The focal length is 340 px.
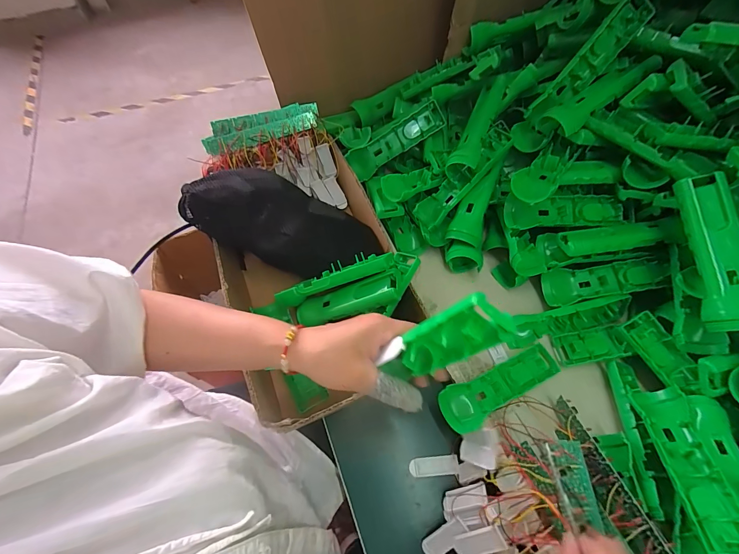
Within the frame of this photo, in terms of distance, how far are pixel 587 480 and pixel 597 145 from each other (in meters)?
0.384

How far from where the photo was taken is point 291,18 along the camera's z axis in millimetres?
508

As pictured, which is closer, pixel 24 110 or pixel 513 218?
pixel 513 218

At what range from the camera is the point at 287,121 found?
52.1cm

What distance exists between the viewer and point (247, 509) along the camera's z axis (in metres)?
0.248

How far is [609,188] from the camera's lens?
1.446ft

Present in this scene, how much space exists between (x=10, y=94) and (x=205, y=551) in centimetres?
153.7

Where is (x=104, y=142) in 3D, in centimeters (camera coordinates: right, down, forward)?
(-95.5, -48.4, 123.0)

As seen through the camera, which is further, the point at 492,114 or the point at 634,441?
the point at 492,114

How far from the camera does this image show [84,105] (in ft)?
3.946

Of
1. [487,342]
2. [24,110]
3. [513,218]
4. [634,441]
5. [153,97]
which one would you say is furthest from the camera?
[153,97]

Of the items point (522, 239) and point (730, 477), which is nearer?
point (730, 477)

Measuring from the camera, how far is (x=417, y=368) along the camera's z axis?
278 millimetres

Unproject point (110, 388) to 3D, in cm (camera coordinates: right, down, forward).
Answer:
(-16.4, 7.1, 21.6)

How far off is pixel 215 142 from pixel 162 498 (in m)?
0.443

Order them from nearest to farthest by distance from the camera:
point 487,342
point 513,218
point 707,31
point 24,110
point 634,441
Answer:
1. point 487,342
2. point 707,31
3. point 634,441
4. point 513,218
5. point 24,110

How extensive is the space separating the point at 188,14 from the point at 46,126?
2.188 ft

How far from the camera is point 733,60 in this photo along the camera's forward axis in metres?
0.338

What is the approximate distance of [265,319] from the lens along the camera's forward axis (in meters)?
0.301

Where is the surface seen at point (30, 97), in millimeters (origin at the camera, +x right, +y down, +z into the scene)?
(-1099, -582, 1105)

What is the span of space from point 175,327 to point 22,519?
155 millimetres

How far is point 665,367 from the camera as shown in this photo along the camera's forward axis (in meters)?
0.391

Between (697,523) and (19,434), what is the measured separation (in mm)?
491
